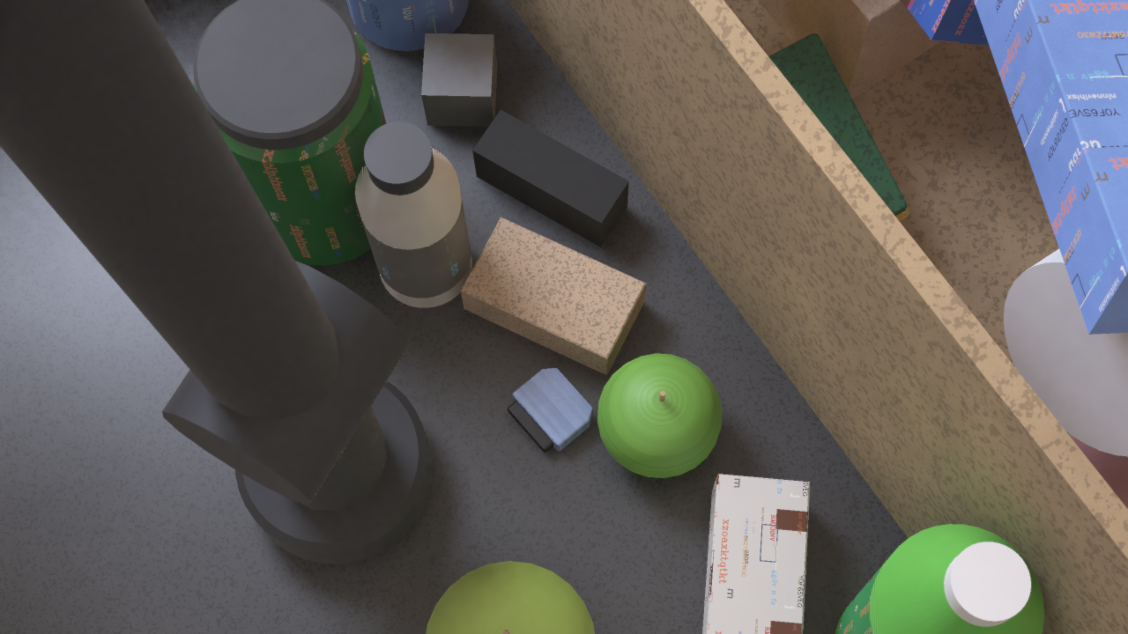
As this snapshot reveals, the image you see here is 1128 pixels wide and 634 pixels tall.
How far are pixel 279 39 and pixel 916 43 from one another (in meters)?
0.340

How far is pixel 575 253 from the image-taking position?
33.65 inches

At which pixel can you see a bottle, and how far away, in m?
[949, 588], 0.646 m

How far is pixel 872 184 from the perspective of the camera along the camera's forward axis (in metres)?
0.848

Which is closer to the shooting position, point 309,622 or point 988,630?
point 988,630

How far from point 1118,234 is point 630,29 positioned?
252 mm

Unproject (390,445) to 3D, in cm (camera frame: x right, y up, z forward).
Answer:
(-8.3, -6.1, 81.7)

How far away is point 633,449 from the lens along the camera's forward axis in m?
0.805

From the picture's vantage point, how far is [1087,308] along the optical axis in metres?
0.640

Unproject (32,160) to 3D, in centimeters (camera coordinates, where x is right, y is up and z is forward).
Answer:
(-14.2, 4.2, 45.6)

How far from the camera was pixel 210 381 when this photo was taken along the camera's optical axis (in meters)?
0.628

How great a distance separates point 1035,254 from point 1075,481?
282 mm

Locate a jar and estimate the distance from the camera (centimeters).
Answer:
(294,116), 74.4 centimeters

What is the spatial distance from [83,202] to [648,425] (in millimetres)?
374

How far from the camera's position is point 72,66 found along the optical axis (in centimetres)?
41.9

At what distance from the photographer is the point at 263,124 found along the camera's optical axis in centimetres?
74.3

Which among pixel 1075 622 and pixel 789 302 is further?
pixel 789 302

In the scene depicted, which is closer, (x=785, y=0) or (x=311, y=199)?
(x=311, y=199)

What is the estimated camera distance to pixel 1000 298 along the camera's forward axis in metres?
0.871
